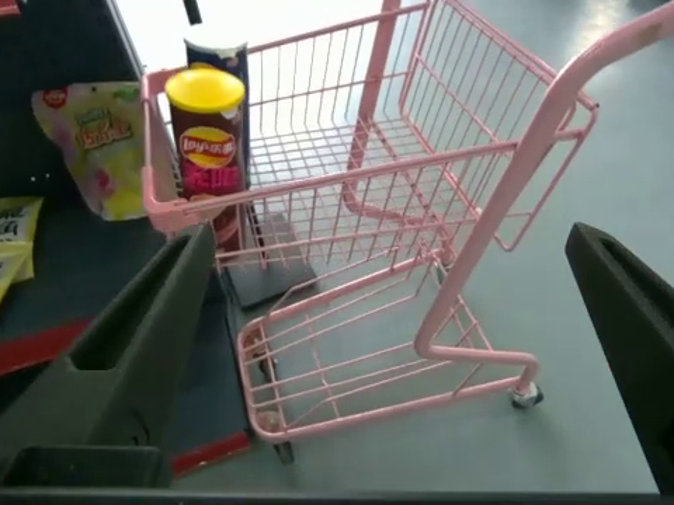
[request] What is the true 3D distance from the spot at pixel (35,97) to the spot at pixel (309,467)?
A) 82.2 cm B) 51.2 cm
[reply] A)
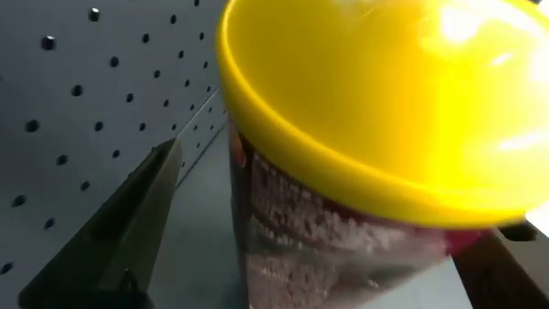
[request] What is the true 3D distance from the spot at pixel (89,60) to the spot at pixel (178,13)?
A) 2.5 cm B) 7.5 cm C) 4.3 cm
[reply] B)
